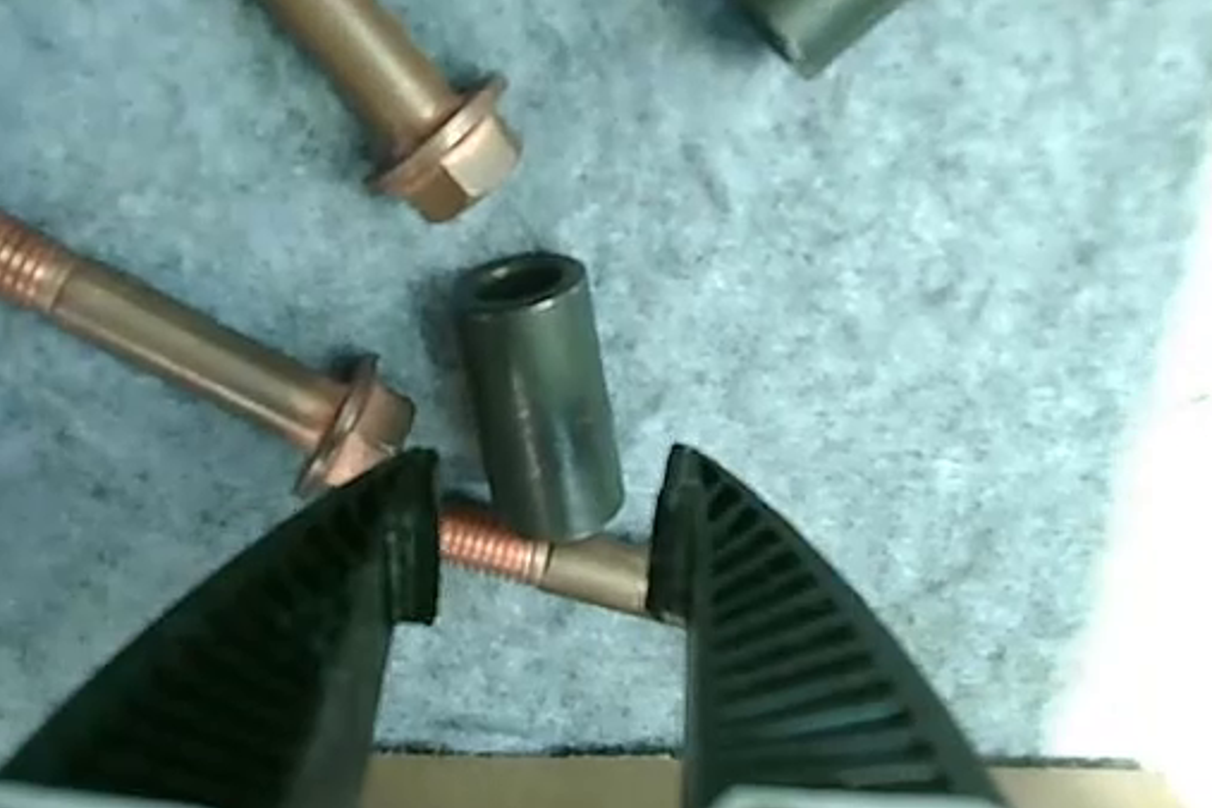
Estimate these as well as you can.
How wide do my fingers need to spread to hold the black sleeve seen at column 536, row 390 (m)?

0.017m

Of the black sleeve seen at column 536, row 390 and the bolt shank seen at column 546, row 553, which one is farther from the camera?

The bolt shank

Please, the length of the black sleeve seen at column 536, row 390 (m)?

0.038m

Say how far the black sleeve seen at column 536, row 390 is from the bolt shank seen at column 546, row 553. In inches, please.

1.3in

